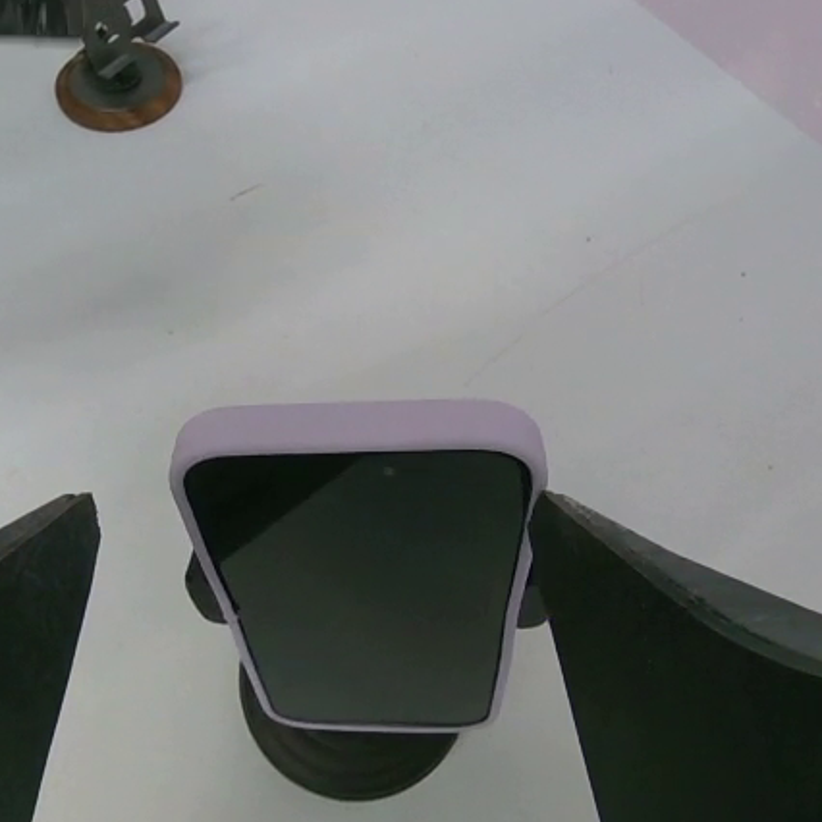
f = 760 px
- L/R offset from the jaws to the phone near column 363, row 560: 0.012 meters right
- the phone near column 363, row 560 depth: 0.170 meters
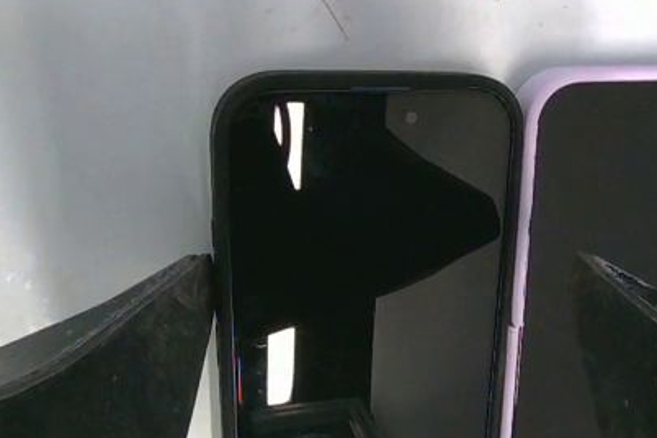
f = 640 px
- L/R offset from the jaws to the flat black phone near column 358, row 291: 0.008 meters left
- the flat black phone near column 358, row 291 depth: 0.164 meters
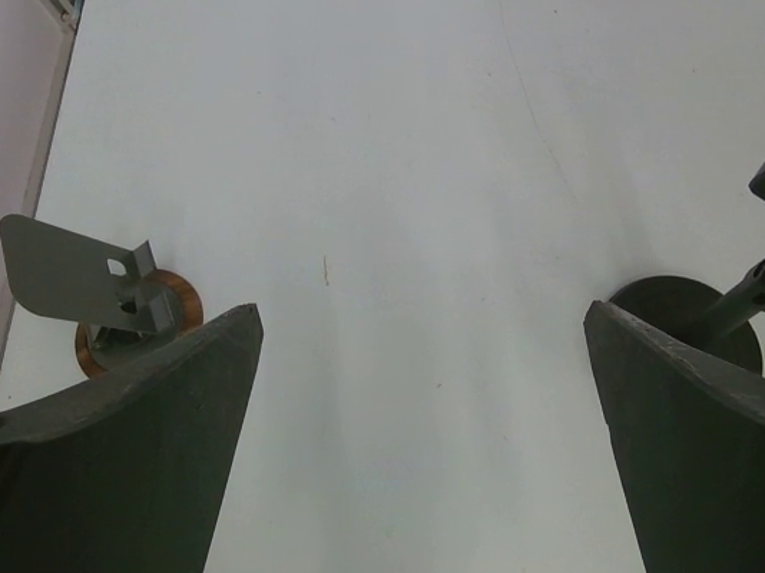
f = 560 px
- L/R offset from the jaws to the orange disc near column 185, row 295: 0.181 meters left
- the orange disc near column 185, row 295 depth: 0.417 meters
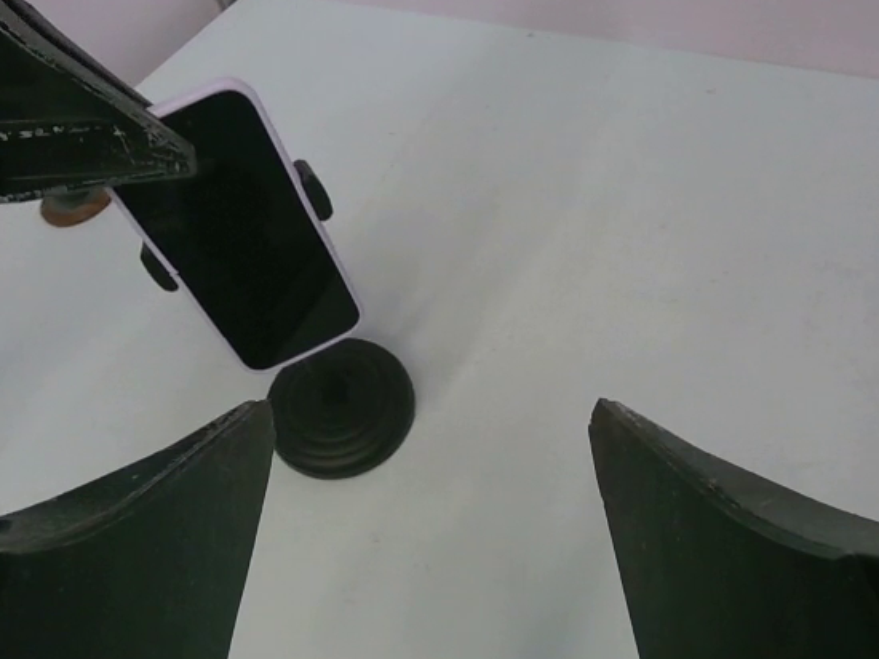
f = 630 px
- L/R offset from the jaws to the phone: 0.091 meters left
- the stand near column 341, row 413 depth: 0.453 meters
